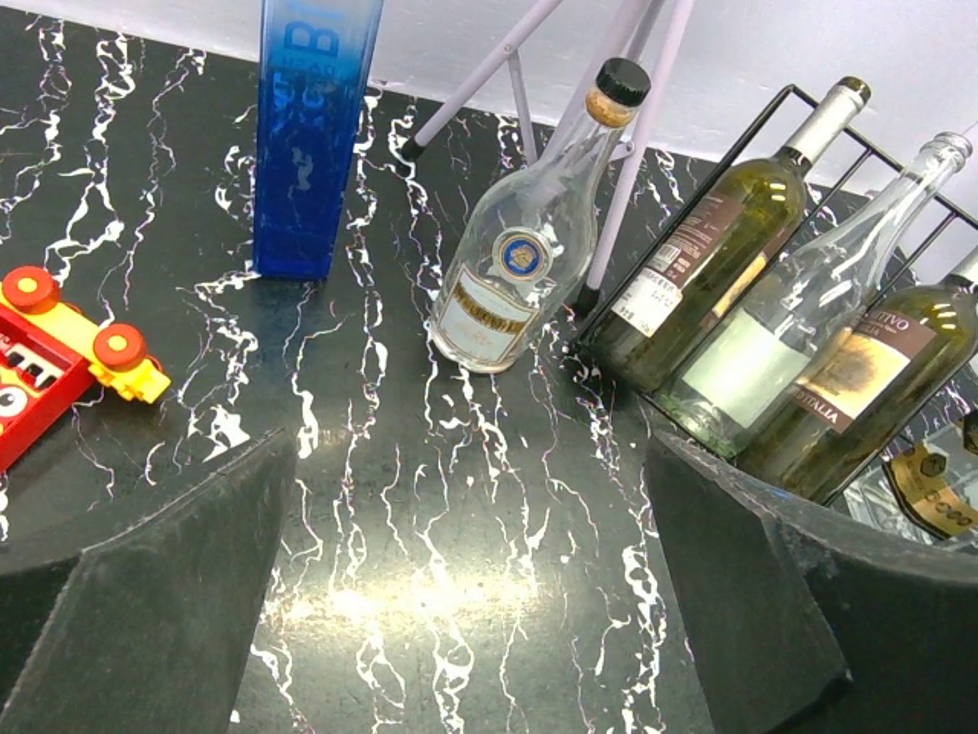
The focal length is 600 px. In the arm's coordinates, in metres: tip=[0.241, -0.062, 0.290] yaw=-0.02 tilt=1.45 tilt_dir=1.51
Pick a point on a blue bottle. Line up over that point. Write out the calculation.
Blue bottle: pixel (317, 42)
Spot straight below the gripper: (325, 629)
Error right in the picture: about -0.068 m
Error up in the picture: about 0.258 m
Picture right, in the arm's axes = (cos(yaw), sin(yaw)) = (cos(-0.02), sin(-0.02)) = (1.000, -0.020)
Picture up, in the arm's axes = (-sin(yaw), cos(yaw)) = (0.020, 1.000)
Move = error right * picture right + error up * picture up = -0.068 * (1.000, -0.020) + 0.258 * (0.020, 1.000) = (-0.063, 0.259) m
Goal = tip + move = (0.241, -0.062) + (-0.063, 0.259) = (0.178, 0.197) m
Length of the move = sqrt((-0.063)^2 + 0.259^2) = 0.267 m
Lined up before the move (within 0.02 m)? 0.267 >= 0.02, so no
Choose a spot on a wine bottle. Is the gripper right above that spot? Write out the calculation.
Wine bottle: pixel (749, 214)
Spot straight below the gripper: (325, 629)
Error right in the picture: about 0.262 m
Error up in the picture: about 0.287 m
Picture right, in the arm's axes = (cos(yaw), sin(yaw)) = (cos(-0.02), sin(-0.02)) = (1.000, -0.020)
Picture up, in the arm's axes = (-sin(yaw), cos(yaw)) = (0.020, 1.000)
Move = error right * picture right + error up * picture up = 0.262 * (1.000, -0.020) + 0.287 * (0.020, 1.000) = (0.268, 0.282) m
Goal = tip + move = (0.241, -0.062) + (0.268, 0.282) = (0.509, 0.220) m
Length of the move = sqrt(0.268^2 + 0.282^2) = 0.389 m
Lined up (within 0.02 m)? 0.389 >= 0.02, so no
